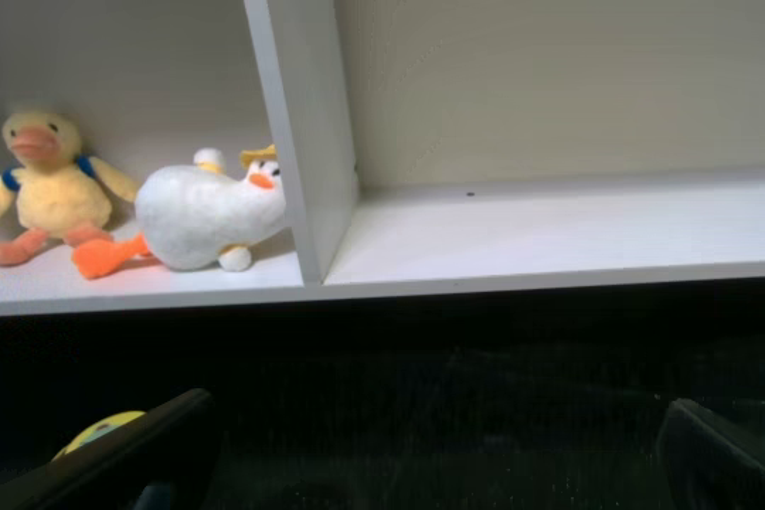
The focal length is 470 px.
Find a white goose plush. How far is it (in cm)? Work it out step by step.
Pixel: (207, 214)
Edges: (175, 166), (180, 269)
Size in the image = sqrt((180 - 175)^2 + (269 - 166)^2) = 103 px
Real size: about 7.4 cm
Depth = focal length * real size / size in the image = 470 * 7.4 / 103 = 33.8 cm
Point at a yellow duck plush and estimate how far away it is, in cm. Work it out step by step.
Pixel: (53, 186)
Edges: (63, 118), (63, 240)
Size in the image = 240 - 118 = 122 px
Real size: about 10.8 cm
Depth = focal length * real size / size in the image = 470 * 10.8 / 122 = 41.6 cm
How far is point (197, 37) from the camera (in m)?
0.41
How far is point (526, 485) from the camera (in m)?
0.27
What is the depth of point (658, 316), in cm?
39.6
